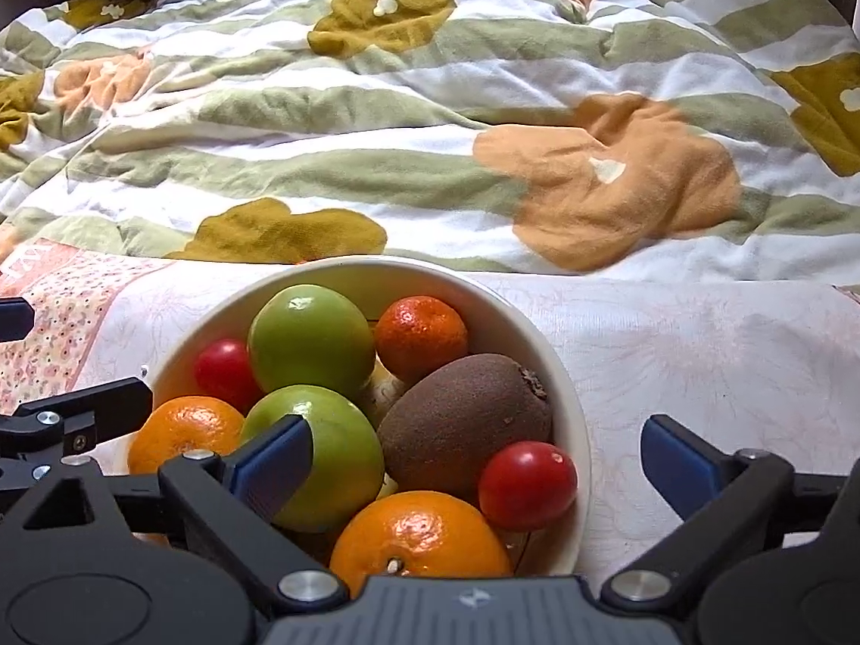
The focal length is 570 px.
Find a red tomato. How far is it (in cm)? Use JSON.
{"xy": [529, 484], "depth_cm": 17.2}
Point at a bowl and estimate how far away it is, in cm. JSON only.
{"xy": [373, 282], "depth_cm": 25.6}
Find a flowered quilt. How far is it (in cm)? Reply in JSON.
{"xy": [663, 107], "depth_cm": 60.6}
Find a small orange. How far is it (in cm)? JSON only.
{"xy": [424, 535], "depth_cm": 16.1}
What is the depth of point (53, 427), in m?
0.117
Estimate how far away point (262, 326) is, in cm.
22.0
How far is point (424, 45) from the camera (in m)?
0.713
